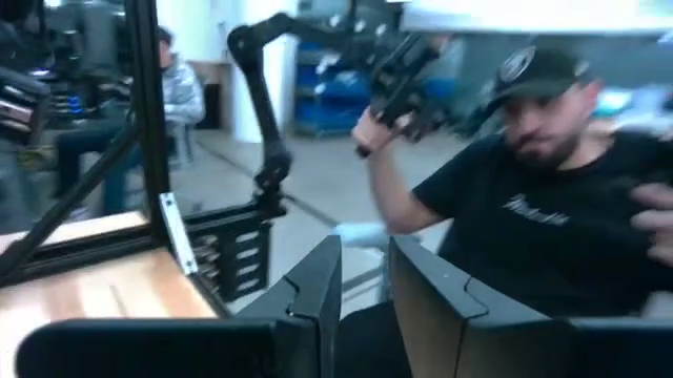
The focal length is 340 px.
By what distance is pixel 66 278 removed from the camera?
53.5 cm

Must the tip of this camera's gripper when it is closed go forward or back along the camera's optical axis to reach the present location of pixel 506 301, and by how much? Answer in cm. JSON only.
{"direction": "back", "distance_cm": 4.6}

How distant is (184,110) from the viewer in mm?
2362

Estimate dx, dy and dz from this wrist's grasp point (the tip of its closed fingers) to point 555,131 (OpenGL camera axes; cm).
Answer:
(34.7, 11.9, -44.5)

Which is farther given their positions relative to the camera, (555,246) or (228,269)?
(228,269)

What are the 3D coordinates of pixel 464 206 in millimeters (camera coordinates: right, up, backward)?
(276, -31, -747)

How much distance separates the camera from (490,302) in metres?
0.06

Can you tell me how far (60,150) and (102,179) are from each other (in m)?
1.59

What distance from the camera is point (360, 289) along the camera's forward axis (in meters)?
2.12

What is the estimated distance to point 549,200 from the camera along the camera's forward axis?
2.006ft

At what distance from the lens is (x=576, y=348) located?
36 millimetres

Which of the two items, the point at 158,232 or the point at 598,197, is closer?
the point at 598,197

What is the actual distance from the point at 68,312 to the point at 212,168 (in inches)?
133.33

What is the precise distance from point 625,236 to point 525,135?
224 millimetres

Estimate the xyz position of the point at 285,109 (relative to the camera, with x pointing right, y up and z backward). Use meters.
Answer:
(-0.839, 1.305, -5.372)

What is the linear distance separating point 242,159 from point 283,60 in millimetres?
1691

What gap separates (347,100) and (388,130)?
485.2cm

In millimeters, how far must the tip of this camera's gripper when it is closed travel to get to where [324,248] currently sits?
22

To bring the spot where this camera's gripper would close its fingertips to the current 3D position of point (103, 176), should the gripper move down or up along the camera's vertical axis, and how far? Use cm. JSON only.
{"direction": "up", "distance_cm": 4.4}

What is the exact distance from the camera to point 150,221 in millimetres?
626

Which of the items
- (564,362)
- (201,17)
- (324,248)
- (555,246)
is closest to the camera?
(564,362)

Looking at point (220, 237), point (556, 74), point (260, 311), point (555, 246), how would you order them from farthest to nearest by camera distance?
point (220, 237) > point (555, 246) > point (556, 74) > point (260, 311)

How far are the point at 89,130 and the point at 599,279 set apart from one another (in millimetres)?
2137

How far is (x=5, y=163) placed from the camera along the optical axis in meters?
1.47

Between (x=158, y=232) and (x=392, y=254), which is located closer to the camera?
(x=392, y=254)

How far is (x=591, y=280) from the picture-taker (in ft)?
1.90

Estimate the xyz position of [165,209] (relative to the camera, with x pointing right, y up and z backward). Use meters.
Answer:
(-0.311, -0.031, -0.608)
